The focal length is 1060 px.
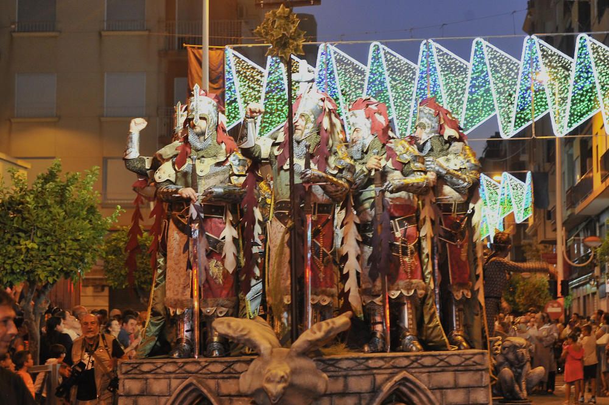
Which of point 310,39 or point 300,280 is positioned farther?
point 310,39

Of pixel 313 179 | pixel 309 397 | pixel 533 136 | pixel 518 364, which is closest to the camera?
pixel 309 397

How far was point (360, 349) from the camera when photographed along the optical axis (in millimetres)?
9336

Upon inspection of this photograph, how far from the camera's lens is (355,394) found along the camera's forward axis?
8500mm

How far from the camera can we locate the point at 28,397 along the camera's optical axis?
4176mm

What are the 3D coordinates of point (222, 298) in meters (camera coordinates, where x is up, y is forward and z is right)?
(-0.83, 9.20, -0.71)

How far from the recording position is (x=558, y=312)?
27.3 metres

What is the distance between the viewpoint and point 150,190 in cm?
990

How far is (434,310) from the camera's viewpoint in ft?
30.8

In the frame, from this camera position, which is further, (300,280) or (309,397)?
(300,280)

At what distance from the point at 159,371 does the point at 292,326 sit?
4.96 ft

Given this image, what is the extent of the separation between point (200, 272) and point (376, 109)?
2.20m

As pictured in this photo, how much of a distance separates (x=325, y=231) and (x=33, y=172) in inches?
895

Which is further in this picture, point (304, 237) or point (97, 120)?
point (97, 120)

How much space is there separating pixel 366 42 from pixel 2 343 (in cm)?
1049

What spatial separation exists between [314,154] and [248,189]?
68cm

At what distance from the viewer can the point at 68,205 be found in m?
15.9

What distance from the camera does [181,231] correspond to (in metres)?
9.35

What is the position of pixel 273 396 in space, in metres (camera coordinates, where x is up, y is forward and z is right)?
(-1.29, 7.05, -0.21)

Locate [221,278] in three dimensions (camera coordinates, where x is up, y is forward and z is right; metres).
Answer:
(-0.66, 9.23, -0.72)

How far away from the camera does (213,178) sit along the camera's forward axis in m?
9.41

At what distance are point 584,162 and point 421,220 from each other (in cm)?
3210

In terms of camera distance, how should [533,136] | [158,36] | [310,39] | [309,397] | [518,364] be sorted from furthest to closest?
1. [158,36]
2. [310,39]
3. [533,136]
4. [518,364]
5. [309,397]
